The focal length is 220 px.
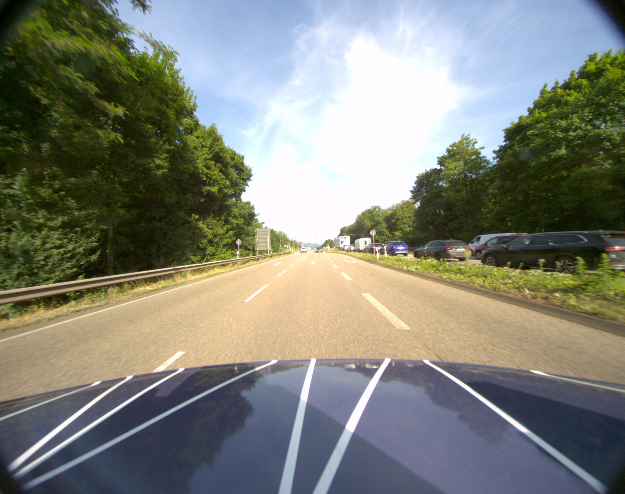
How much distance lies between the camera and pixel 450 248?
44.4 feet

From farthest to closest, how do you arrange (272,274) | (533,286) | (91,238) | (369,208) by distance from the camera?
(369,208) → (272,274) → (91,238) → (533,286)

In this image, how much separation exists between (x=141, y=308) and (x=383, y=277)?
970cm

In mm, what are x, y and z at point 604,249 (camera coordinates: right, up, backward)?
(8192, -3, -6177)

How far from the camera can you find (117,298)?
293 inches

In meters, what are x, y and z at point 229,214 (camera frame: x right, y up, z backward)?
(-8.85, 3.71, -23.00)

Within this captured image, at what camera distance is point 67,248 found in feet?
24.7

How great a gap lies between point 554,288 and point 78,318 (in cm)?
1230

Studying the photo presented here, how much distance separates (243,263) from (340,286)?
583 inches

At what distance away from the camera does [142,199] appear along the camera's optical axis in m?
14.1

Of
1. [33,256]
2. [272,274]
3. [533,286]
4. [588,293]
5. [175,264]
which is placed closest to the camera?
[588,293]

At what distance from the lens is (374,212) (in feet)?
255

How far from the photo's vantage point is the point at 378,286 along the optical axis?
8.88m

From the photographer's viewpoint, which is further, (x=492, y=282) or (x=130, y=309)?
(x=492, y=282)

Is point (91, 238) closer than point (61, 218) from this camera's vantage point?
No

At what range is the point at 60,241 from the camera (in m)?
7.33

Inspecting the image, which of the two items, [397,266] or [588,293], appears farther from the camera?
[397,266]

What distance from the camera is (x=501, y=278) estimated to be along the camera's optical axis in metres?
7.30

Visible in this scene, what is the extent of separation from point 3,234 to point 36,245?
4.68ft

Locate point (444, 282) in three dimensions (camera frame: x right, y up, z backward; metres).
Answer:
(5.07, -1.27, -8.52)

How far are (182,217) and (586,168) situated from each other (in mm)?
28263

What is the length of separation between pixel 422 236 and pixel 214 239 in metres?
43.2

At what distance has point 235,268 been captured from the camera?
1789 cm
